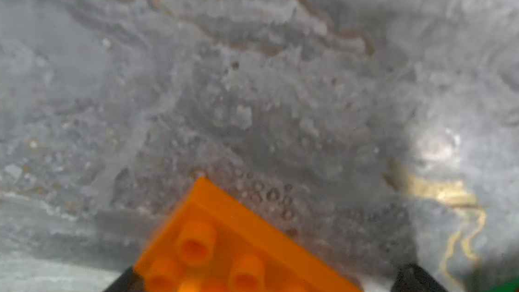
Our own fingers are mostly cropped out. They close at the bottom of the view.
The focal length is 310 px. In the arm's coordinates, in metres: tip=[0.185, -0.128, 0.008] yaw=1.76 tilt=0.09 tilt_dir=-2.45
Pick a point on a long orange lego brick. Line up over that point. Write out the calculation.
Long orange lego brick: pixel (252, 278)
Going straight down, the gripper lands at: (276, 284)
Offset right in the picture ≈ -0.005 m
Offset up in the picture ≈ 0.014 m
Picture right, in the arm's axes = (cos(yaw), sin(yaw)) = (cos(1.76), sin(1.76)) = (-0.188, 0.982)
Picture up, in the arm's axes = (-sin(yaw), cos(yaw)) = (-0.982, -0.188)
Move = offset right × picture right + offset up × picture up = -0.005 × (-0.188, 0.982) + 0.014 × (-0.982, -0.188) = (-0.013, -0.008) m
Goal = tip + move = (0.185, -0.128) + (-0.013, -0.008) = (0.172, -0.136) m
Length of the move = √((-0.013)² + (-0.008)²) = 0.015 m
Already lined up (within 0.02 m)? 0.015 < 0.02, so yes
